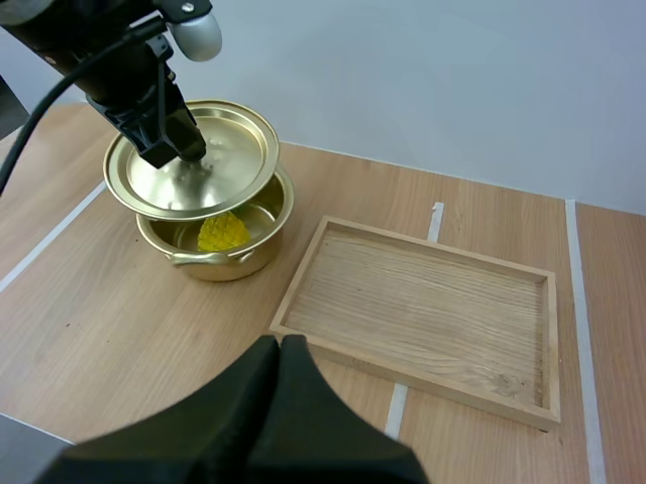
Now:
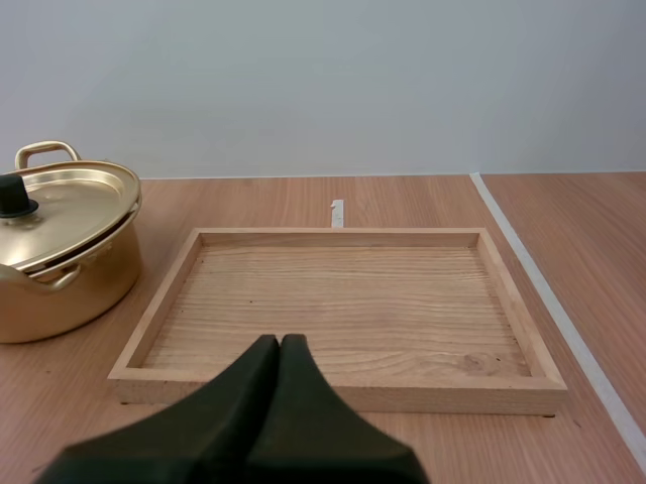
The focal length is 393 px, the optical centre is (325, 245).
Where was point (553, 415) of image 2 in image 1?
[547, 431]
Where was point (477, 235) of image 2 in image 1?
[545, 278]
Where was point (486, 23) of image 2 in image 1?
[628, 80]
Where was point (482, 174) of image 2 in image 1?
[578, 203]
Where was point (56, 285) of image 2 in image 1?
[241, 261]
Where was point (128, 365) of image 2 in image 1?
[280, 323]
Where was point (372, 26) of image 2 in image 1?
[514, 65]
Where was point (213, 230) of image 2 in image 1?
[338, 220]
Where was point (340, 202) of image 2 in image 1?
[441, 205]
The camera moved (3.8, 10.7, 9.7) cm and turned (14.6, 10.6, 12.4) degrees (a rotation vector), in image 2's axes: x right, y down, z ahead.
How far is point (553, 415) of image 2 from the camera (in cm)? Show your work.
Match in image 1: (547, 431)
Lens distortion: small
With the camera's turn undone = (547, 431) rotated by (-14.6, -10.6, -12.4) degrees = (530, 494)
Disparity in y = 494 - 415 = 79 px
Pixels from centre = 494 - 245 = 249 px
Depth = (focal length · move down - pixels from centre · move ahead) / disparity = (393 · 10.7 - 249 · 9.7) / 79 = (4205.1 - 2415.3) / 79 = 1789.8 / 79 = 22.7 cm
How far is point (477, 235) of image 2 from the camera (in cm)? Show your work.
Match in image 1: (545, 278)
Lens distortion: small
With the camera's turn undone = (545, 278) rotated by (-14.6, -10.6, -12.4) degrees = (476, 336)
Disparity in y = 336 - 235 = 101 px
Pixels from centre = 336 - 245 = 91 px
Depth = (focal length · move down - pixels from centre · move ahead) / disparity = (393 · 10.7 - 91 · 9.7) / 101 = (4205.1 - 882.7) / 101 = 3322.4 / 101 = 32.9 cm
